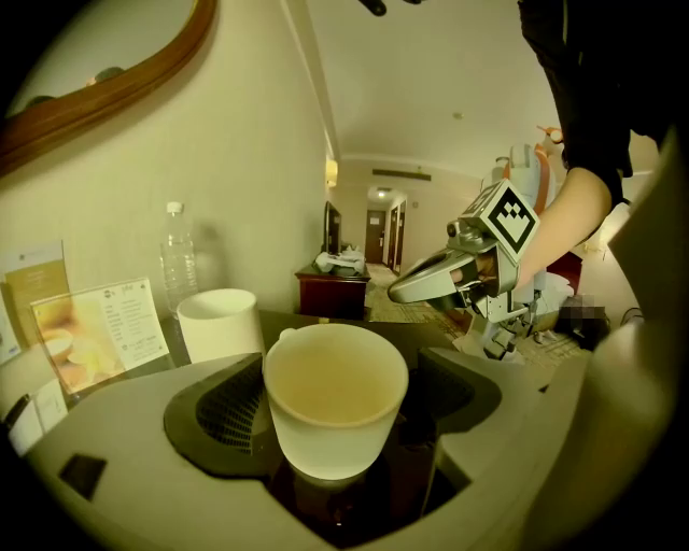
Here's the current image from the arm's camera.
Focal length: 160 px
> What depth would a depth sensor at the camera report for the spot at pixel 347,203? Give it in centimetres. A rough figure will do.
About 360 cm.
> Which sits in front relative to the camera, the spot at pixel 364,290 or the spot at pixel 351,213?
The spot at pixel 364,290.
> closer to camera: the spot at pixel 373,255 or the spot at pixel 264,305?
The spot at pixel 264,305.
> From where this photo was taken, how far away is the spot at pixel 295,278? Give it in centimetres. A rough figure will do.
About 107 cm.
